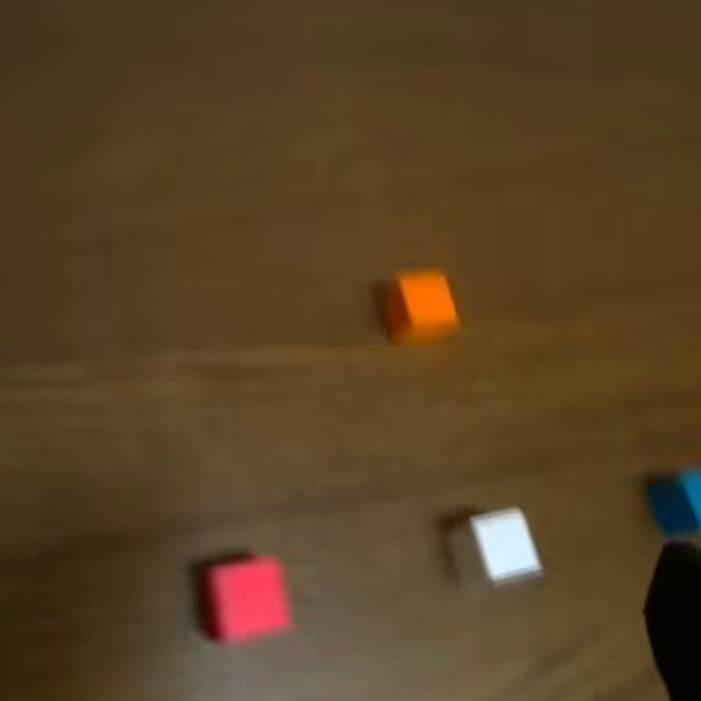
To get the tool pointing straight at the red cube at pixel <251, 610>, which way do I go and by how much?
1.1 inches left / 6.1 inches down

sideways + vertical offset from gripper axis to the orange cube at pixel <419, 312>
1.7 inches right / 3.2 inches down

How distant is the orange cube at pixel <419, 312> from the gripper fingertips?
~10.7 inches

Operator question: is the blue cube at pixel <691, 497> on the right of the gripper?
yes

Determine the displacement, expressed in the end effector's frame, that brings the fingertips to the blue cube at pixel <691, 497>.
7.3 inches right / 6.5 inches down / 8.7 inches forward

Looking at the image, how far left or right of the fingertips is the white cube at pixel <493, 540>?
2.9 inches right

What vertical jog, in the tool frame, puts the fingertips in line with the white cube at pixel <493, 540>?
5.9 inches down

